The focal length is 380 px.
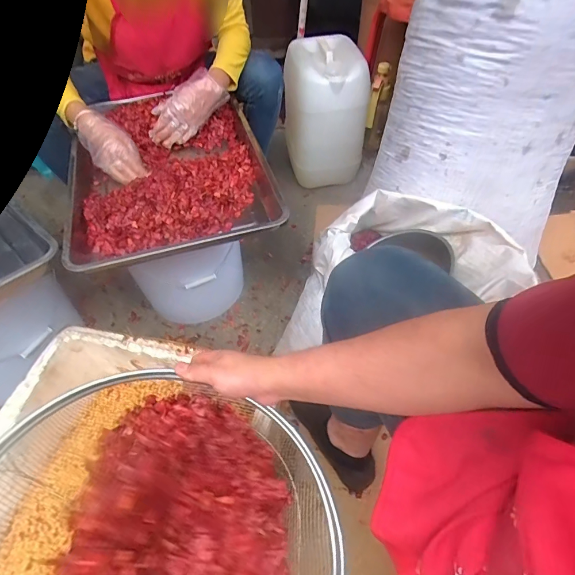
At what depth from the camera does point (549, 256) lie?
1237 millimetres

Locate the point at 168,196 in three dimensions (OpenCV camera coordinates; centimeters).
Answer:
(-22.1, -16.9, 70.2)

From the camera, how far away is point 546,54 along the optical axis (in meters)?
0.79

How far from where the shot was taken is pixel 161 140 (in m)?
0.86

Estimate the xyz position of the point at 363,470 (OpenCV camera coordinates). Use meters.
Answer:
(0.149, 0.358, 0.738)

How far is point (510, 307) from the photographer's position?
33.3 centimetres

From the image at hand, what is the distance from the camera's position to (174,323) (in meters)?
1.04

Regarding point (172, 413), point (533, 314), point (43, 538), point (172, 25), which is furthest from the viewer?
point (172, 25)

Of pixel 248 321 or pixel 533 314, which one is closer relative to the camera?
pixel 533 314

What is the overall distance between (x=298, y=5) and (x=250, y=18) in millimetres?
364

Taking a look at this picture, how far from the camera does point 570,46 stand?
0.80 meters

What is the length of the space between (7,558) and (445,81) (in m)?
1.23

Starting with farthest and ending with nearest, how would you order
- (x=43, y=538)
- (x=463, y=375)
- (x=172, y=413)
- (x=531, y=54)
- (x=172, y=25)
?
(x=172, y=25) → (x=531, y=54) → (x=43, y=538) → (x=172, y=413) → (x=463, y=375)

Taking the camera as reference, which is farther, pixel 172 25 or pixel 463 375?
pixel 172 25

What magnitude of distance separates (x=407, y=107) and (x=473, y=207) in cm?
31.7

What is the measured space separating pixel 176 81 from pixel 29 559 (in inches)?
42.52

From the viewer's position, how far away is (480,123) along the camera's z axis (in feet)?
2.90

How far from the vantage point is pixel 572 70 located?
83.4 centimetres

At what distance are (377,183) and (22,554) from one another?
109.3 centimetres

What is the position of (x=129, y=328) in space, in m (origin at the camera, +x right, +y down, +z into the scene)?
(-0.438, 0.112, 1.042)

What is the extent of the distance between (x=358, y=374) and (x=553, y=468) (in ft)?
0.57

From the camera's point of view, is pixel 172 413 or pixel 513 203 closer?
pixel 172 413

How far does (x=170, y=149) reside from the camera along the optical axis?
87.0 centimetres
